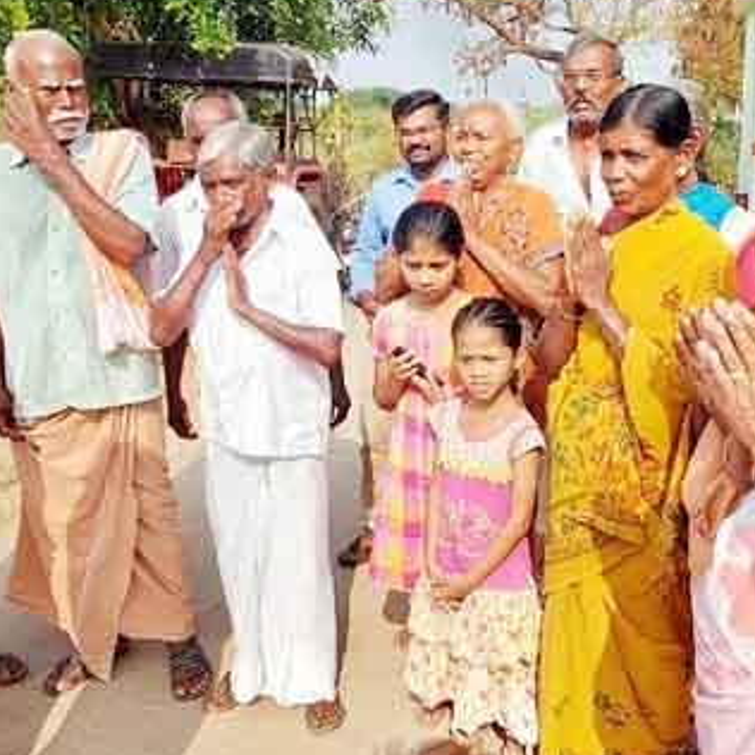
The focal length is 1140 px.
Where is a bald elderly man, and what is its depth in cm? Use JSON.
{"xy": [77, 373], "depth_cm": 246.5}
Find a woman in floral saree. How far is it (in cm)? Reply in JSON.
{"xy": [620, 486], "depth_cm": 196.9}
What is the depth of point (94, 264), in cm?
243.9
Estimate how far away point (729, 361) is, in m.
1.197
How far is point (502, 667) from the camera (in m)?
2.182
